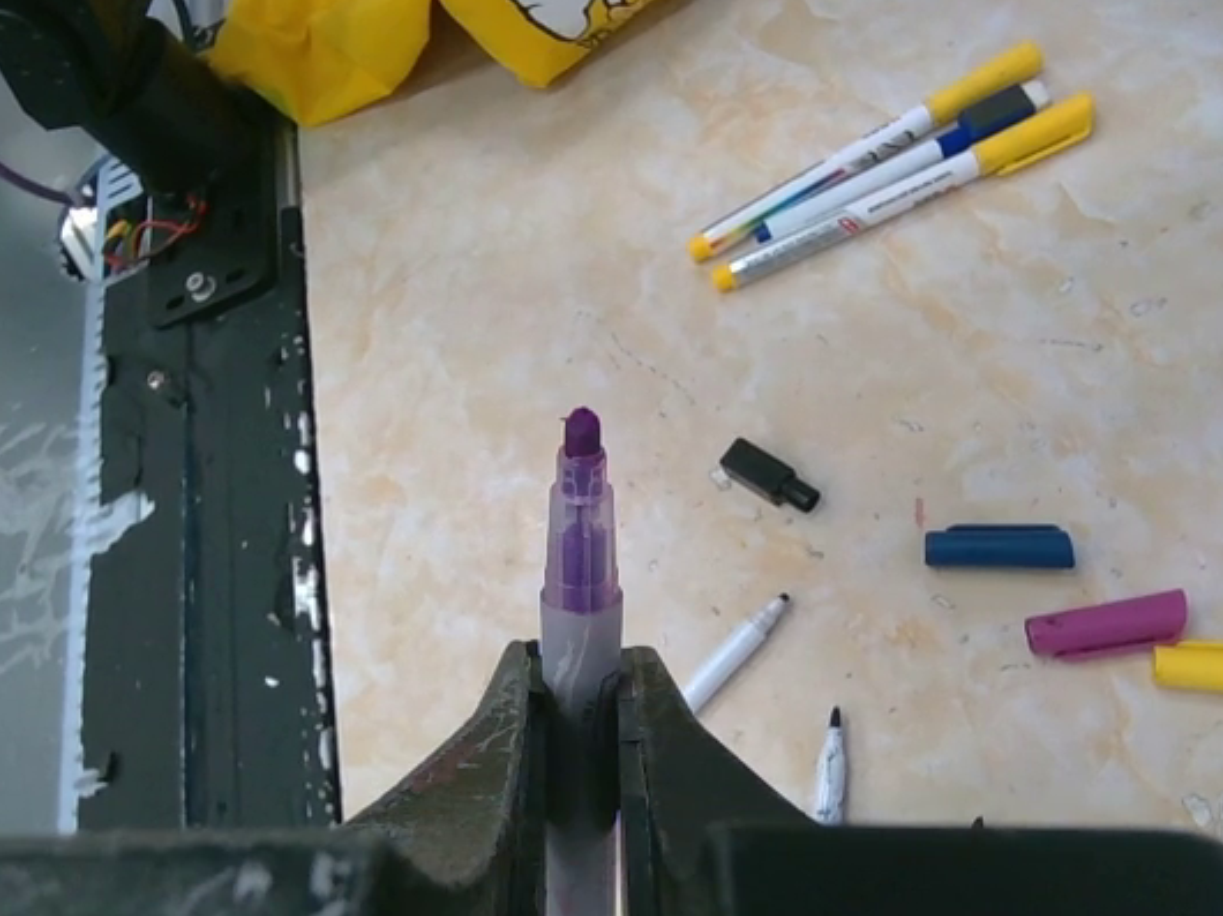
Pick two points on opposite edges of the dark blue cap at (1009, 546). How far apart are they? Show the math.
Actual size ≈ 4.0 cm
Opposite edges: (926, 546), (1071, 546)
Apparent size = 1071 − 926 = 145 px
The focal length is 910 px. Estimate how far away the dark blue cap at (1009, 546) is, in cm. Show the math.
Distance from the camera = focal length × actual size / apparent size = 910 × 4.0 / 145 = 25.1 cm
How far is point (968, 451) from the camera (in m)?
0.291
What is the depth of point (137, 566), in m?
0.392
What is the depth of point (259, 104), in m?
0.468
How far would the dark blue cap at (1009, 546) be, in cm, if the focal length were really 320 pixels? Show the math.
Distance from the camera = focal length × actual size / apparent size = 320 × 4.0 / 145 = 8.8 cm
